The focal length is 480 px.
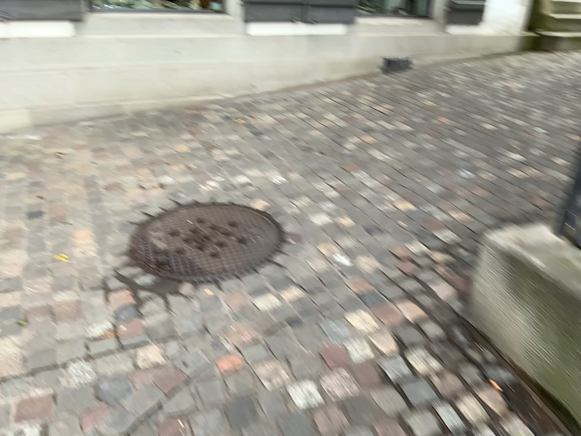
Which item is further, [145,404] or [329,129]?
[329,129]

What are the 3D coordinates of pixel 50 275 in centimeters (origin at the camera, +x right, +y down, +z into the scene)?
(-102, 25, 210)

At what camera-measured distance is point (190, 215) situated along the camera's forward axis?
2.60m

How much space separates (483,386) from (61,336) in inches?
59.2

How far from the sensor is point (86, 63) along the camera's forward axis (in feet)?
12.5

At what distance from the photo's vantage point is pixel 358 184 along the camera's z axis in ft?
9.66

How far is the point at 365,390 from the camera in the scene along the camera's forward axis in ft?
5.28

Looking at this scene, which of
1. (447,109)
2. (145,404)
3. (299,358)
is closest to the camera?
(145,404)

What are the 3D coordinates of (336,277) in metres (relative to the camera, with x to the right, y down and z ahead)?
(0.22, 0.26, 2.14)

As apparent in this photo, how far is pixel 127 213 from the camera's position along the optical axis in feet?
8.54

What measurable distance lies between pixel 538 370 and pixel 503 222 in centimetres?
103

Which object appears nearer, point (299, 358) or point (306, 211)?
point (299, 358)

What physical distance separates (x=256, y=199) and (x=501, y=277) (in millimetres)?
1447

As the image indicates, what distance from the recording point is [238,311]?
6.31 feet

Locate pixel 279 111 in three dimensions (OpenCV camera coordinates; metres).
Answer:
(-0.06, -0.91, 4.12)

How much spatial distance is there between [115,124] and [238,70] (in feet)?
4.09

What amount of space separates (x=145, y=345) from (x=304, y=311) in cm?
62

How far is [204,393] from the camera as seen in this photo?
157 centimetres

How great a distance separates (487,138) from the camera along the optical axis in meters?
3.62

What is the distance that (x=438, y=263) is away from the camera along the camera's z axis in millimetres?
2230

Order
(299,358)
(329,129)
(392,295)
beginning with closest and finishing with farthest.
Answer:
(299,358)
(392,295)
(329,129)

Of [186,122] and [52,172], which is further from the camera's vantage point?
[186,122]

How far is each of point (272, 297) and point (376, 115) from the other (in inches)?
99.7
